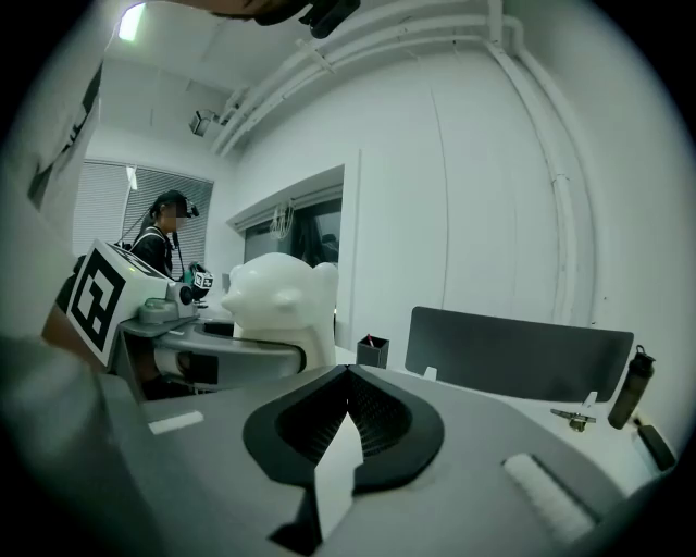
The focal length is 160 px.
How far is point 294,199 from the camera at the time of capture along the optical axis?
4.532 feet

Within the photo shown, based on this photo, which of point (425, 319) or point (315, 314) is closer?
point (315, 314)

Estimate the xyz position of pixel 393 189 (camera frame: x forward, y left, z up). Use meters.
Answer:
(0.757, -0.224, 0.446)

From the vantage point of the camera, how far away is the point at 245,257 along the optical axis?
222.3cm

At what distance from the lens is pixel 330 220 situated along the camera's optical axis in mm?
1315

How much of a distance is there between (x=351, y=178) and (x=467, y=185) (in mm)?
600

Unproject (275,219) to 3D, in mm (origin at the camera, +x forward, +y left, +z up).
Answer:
(1499, 723, 583)

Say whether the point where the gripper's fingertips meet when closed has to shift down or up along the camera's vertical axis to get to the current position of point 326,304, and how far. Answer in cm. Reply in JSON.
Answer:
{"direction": "up", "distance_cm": 3.2}

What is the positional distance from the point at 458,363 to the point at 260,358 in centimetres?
53.6

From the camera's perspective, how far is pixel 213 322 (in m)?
0.134

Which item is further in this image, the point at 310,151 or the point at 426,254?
the point at 310,151

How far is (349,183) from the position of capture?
86.5 cm

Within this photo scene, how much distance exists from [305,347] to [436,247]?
2.323 ft

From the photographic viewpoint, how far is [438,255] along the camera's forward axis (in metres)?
0.658

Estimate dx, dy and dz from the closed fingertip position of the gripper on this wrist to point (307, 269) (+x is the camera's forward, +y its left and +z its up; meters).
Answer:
(0.003, 0.021, 0.059)

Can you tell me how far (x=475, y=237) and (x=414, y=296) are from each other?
0.367m

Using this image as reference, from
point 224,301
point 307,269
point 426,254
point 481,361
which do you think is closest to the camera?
point 224,301

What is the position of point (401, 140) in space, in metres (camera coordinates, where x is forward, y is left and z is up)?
(0.715, -0.288, 0.744)

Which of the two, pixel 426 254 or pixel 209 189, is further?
pixel 209 189

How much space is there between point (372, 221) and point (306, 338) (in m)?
0.791

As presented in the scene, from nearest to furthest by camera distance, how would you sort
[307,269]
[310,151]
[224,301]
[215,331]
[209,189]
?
[224,301], [307,269], [215,331], [310,151], [209,189]

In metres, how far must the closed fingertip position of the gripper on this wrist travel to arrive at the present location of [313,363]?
0.035

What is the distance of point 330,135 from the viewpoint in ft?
3.200

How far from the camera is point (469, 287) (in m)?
0.592

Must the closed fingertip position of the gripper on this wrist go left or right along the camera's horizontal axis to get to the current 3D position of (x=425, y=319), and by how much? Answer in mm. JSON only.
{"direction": "right", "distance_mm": 245}

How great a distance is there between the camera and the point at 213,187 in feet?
5.716

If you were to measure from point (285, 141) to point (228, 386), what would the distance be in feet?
6.278
